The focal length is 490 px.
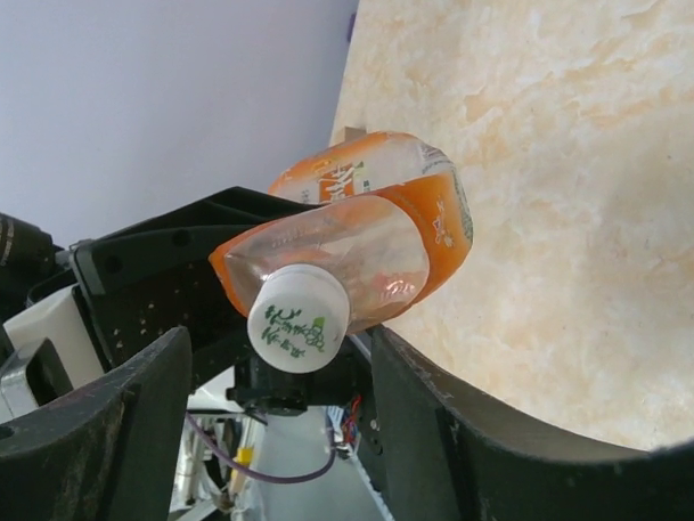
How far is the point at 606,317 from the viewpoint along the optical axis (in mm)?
322

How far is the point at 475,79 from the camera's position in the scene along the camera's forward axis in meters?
0.455

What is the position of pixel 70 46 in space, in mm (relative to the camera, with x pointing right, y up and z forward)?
(-374, 290, 628)

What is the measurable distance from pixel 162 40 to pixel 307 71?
8.60 inches

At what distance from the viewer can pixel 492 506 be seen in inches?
2.52

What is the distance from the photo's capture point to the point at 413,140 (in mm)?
271

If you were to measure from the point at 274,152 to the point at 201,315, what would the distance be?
1.886 feet

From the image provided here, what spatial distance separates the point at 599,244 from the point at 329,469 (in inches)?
16.27

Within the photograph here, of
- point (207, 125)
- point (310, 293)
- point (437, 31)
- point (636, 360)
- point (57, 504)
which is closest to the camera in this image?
point (57, 504)

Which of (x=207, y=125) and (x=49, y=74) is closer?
(x=49, y=74)

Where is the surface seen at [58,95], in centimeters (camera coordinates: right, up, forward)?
(-39.8, 22.9, 64.1)

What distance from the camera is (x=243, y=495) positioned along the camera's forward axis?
0.981 m

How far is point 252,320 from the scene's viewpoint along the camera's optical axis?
0.484 ft

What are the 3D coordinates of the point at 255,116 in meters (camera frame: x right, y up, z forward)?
(-0.143, 0.223, 0.756)

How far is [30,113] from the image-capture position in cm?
63.4

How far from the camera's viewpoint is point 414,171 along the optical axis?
0.242 meters

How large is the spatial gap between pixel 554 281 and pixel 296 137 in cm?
53.2

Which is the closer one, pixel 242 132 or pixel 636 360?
pixel 636 360

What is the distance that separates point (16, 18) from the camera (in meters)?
0.595

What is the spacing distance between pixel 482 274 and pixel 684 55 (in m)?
0.196

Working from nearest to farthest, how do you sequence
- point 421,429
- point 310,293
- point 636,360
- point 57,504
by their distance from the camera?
point 57,504, point 421,429, point 310,293, point 636,360

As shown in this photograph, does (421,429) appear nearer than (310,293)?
Yes

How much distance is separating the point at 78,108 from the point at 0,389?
23.93 inches
